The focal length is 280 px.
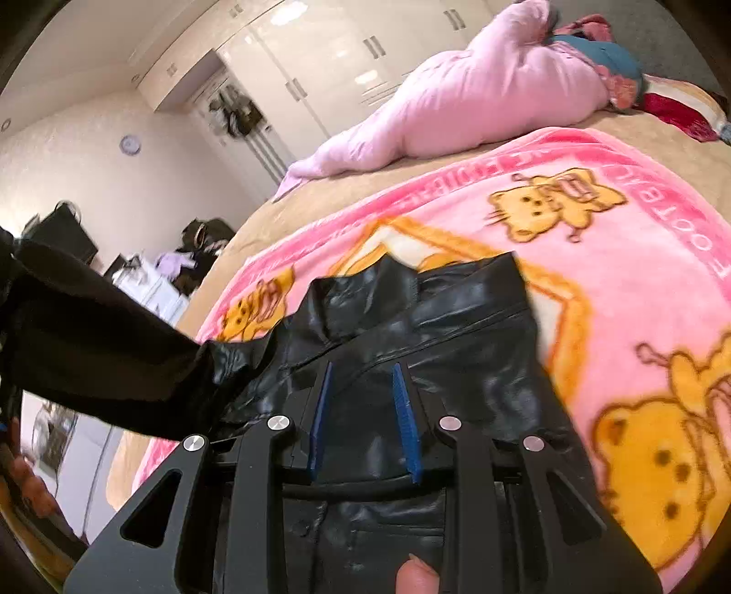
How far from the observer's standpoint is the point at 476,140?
625 millimetres

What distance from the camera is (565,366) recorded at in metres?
0.191

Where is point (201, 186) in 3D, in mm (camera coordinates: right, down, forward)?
(-1760, -1244, 2500)

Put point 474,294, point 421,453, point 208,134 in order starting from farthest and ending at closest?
point 208,134 → point 474,294 → point 421,453

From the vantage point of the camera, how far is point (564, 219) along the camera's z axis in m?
0.297

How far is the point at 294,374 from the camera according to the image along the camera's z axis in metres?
0.338

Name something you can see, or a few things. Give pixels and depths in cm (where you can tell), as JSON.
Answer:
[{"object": "pink blanket", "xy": [617, 283]}, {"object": "black leather jacket", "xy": [448, 329], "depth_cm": 24.2}]

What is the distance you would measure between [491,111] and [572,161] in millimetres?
280

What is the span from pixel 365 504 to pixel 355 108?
8.858 ft

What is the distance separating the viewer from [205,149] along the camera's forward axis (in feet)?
8.769

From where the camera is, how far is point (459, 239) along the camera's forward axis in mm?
392

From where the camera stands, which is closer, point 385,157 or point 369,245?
point 369,245

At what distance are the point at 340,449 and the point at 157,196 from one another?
2.769 m

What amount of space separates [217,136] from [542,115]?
11.529 feet

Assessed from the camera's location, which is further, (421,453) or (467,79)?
(467,79)

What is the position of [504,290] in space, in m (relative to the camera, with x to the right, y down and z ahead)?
(0.131, -0.009, 0.237)

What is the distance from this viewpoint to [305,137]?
2290mm

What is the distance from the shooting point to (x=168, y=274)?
61.76 inches
